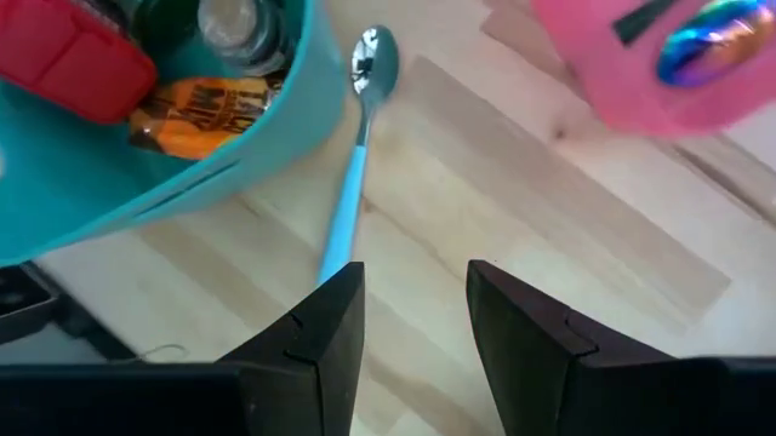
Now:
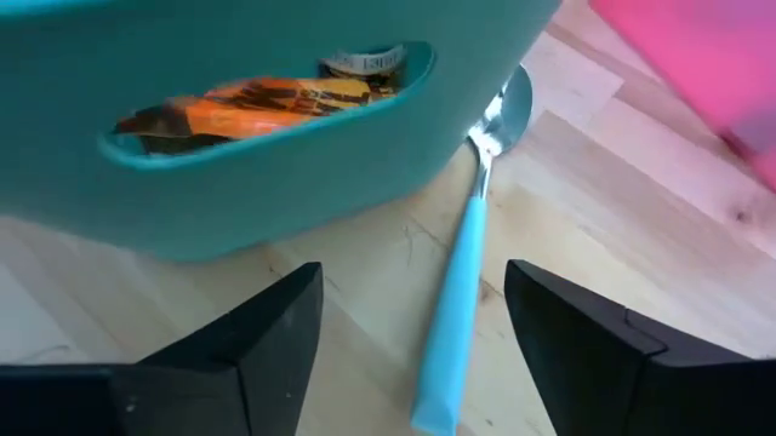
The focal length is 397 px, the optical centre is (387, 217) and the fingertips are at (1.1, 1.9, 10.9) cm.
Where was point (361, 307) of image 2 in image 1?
[294, 219]
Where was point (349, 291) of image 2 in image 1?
[287, 210]
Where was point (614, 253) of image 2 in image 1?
[456, 173]
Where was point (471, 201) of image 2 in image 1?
[355, 150]
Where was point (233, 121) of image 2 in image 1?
[186, 141]
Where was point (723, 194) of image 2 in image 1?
[551, 116]
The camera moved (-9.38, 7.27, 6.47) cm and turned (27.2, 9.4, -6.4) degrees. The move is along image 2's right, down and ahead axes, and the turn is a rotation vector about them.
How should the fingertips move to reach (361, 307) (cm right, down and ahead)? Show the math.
Match in image 1: (294, 219)
Lens distortion: small
With the camera's turn undone = (294, 219) rotated by (-27.2, -9.4, 6.4) degrees = (193, 413)
Parallax in x = 193 - 361 = -168 px
Pixels from centre = 193 - 387 = -194 px
Depth = (focal length * move right - pixels from centre * move ahead) / parallax = (397 * (-9.38) - (-194) * 6.47) / (-168) = (-3723.86 - (-1255.18)) / (-168) = -2468.68 / (-168) = 14.7 cm
Right of the camera = (x - centre x) * depth / focal length = (361 - 387) * 14.7 / 397 = -1.0 cm
Down from the camera = (y - centre y) * depth / focal length = (307 - 217) * 14.7 / 397 = 3.3 cm
Offset = (right, down, depth) - fingertips = (-1.0, 3.3, 14.7) - (1.1, 1.9, 10.9) = (-2.1, 1.4, 3.8) cm
Between the fingers? no
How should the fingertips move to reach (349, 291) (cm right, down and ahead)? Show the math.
Match in image 1: (287, 210)
Lens distortion: small
With the camera's turn undone = (287, 210) rotated by (-27.2, -9.4, 6.4) degrees = (187, 400)
Parallax in x = 187 - 349 = -162 px
Pixels from centre = 187 - 387 = -200 px
Depth = (focal length * move right - pixels from centre * move ahead) / parallax = (397 * (-9.38) - (-200) * 6.47) / (-162) = (-3723.86 - (-1294)) / (-162) = -2429.86 / (-162) = 15.0 cm
Right of the camera = (x - centre x) * depth / focal length = (349 - 387) * 15.0 / 397 = -1.4 cm
Down from the camera = (y - centre y) * depth / focal length = (291 - 217) * 15.0 / 397 = 2.8 cm
Offset = (right, down, depth) - fingertips = (-1.4, 2.8, 15.0) - (1.1, 1.9, 10.9) = (-2.5, 0.9, 4.1) cm
Between the fingers? no
